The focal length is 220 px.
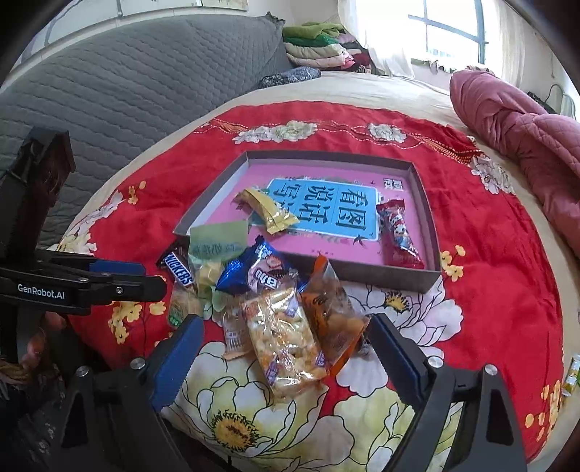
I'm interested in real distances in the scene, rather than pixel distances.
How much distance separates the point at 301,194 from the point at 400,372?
0.915 ft

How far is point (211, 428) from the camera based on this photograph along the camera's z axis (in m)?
0.138

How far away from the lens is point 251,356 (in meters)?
0.177

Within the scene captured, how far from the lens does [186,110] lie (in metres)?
0.702

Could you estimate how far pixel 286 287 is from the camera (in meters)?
0.179

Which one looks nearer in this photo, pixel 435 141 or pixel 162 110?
pixel 435 141

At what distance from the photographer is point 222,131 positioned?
1.757 ft

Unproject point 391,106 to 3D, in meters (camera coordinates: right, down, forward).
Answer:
(0.367, -0.520, 0.598)

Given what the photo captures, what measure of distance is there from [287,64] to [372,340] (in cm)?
193.7

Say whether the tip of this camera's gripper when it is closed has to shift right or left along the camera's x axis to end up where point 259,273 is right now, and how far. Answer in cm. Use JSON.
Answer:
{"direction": "left", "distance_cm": 2.5}

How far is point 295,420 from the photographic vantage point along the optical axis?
136 mm

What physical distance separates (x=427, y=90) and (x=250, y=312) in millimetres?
1505

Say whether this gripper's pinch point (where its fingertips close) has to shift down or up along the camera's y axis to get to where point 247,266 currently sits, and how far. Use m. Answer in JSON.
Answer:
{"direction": "up", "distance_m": 0.026}

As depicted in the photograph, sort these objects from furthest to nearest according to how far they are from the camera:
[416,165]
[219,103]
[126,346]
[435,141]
[219,103]
[435,141]
[416,165]
[126,346]

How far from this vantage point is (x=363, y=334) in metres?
0.166

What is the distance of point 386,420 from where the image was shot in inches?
4.85

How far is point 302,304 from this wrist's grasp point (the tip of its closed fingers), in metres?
0.042

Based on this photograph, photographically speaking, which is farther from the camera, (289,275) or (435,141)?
(435,141)

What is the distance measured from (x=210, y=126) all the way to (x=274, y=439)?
721 mm

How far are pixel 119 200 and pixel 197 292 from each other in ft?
1.160

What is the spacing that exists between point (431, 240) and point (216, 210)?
0.290 metres

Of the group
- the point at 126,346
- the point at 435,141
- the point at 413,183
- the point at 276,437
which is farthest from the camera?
the point at 435,141

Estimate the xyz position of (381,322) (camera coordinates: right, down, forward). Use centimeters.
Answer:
(4.7, 3.4, 9.9)

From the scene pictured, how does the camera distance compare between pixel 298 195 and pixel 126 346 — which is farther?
pixel 298 195

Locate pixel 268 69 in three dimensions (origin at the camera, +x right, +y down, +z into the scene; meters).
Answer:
(-0.124, -1.217, 1.097)

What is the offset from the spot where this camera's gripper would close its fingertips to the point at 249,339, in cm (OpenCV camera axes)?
(-3.3, 3.6, 5.0)

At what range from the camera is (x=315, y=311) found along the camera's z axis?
16.1 centimetres
